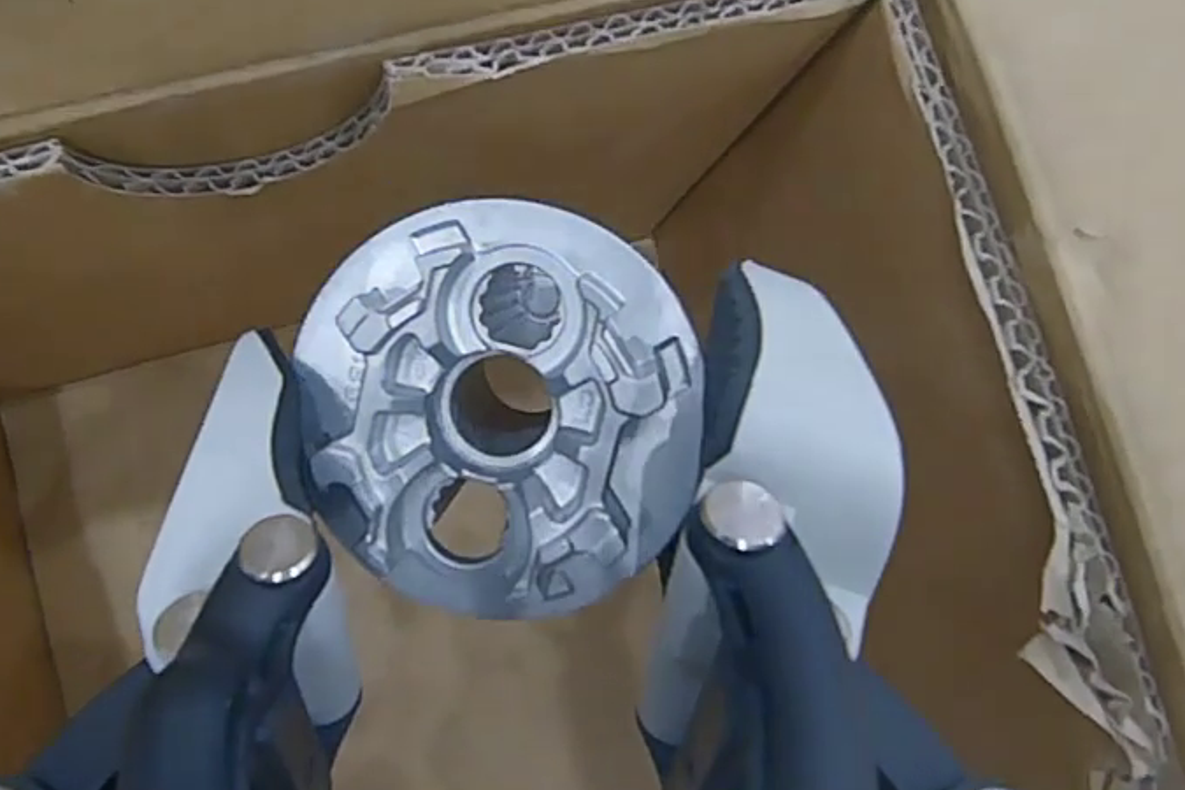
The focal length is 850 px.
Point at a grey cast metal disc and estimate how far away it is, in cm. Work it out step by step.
Location: (596, 480)
Opposite edges: (479, 201), (529, 617)
Apparent size = √((529 - 479)² + (617 - 201)²) = 419 px
Real size ≈ 5.5 cm
Depth = focal length × real size / apparent size = 850 × 5.5 / 419 = 11.2 cm
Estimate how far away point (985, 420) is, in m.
0.149
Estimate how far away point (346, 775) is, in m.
0.251
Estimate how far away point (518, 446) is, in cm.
11.1
